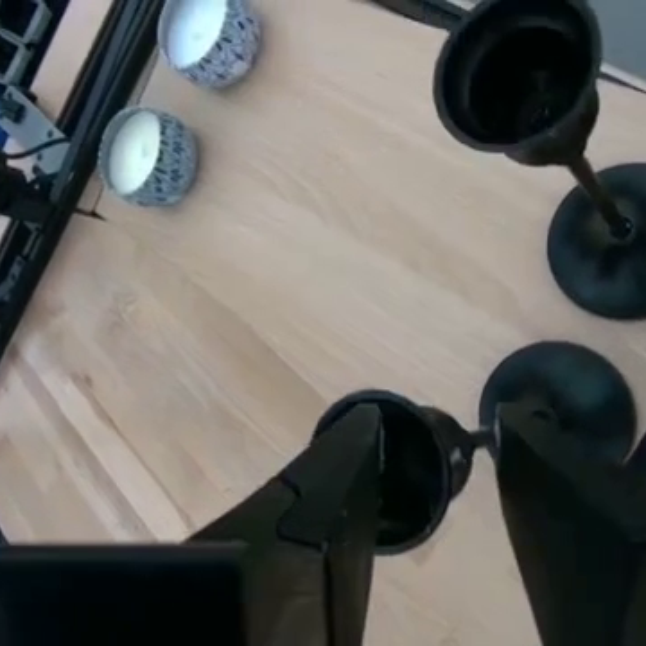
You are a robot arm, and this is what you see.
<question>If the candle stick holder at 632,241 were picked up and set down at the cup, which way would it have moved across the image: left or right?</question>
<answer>Left</answer>
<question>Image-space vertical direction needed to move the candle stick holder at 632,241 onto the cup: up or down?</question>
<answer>Up</answer>
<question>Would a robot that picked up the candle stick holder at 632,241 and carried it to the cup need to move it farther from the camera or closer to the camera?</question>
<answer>Farther</answer>
